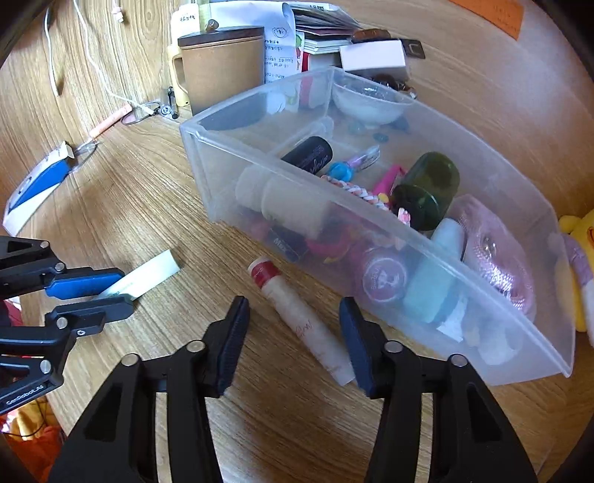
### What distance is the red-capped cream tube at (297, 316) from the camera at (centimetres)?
The red-capped cream tube at (297, 316) sits 11.5cm from the camera.

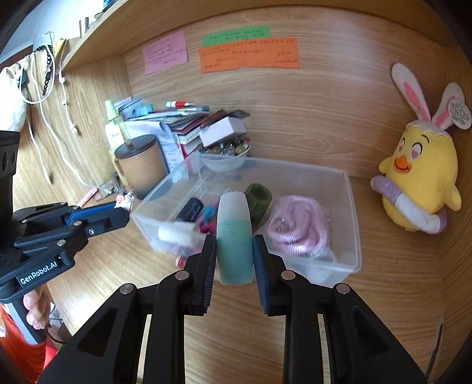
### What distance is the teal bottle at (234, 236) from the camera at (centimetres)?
The teal bottle at (234, 236) sits 11.5cm from the camera.

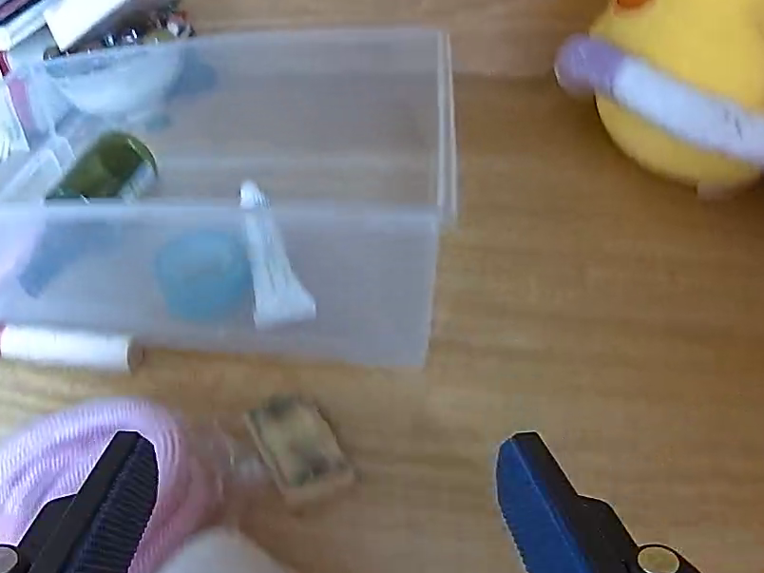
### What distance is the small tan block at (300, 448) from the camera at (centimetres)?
The small tan block at (300, 448) sits 18.3cm from the camera.

